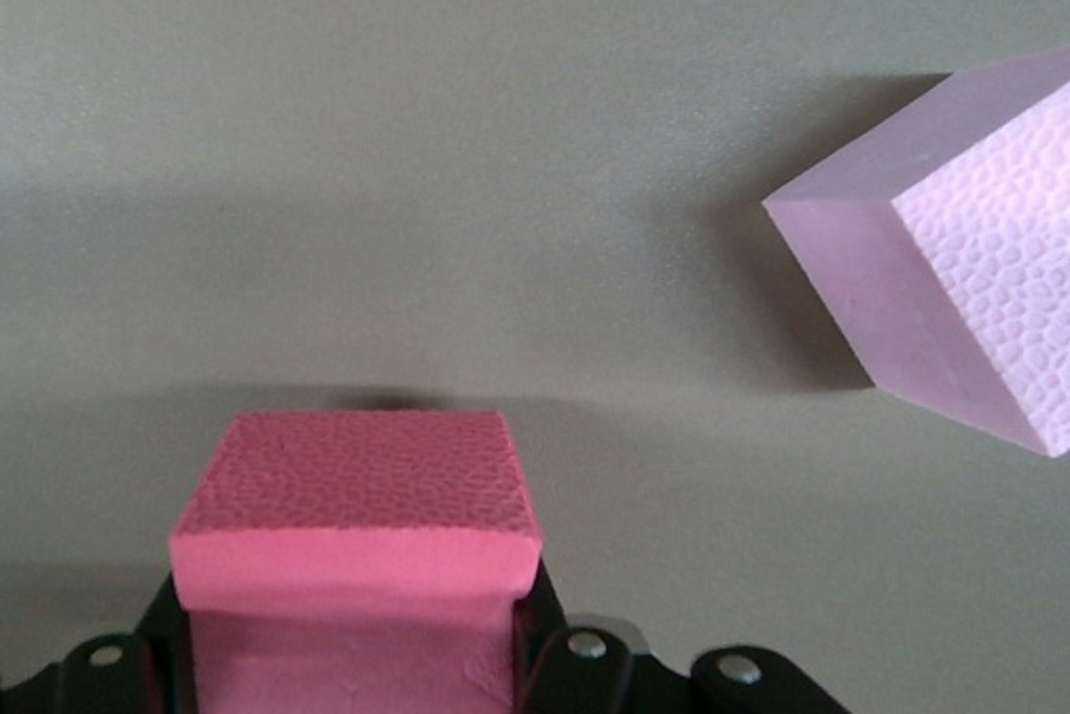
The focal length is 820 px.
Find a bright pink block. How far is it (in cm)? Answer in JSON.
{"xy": [357, 549], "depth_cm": 12.5}
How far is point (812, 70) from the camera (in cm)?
20.8
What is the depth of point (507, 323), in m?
0.216
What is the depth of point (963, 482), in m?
0.218
